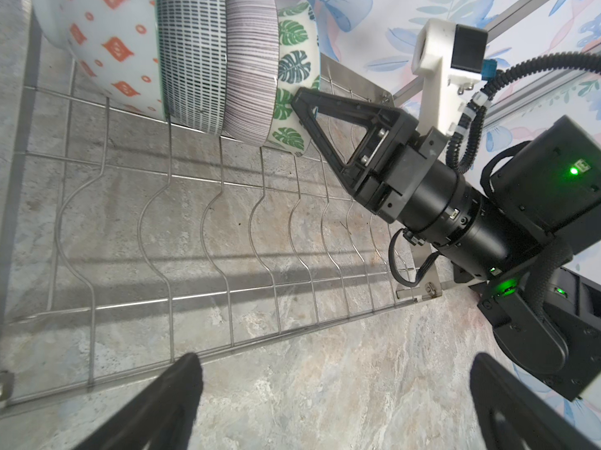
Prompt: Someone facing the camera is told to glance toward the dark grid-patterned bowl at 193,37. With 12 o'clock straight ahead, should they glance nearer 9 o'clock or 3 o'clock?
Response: 3 o'clock

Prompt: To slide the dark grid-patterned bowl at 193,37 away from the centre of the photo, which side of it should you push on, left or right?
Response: right

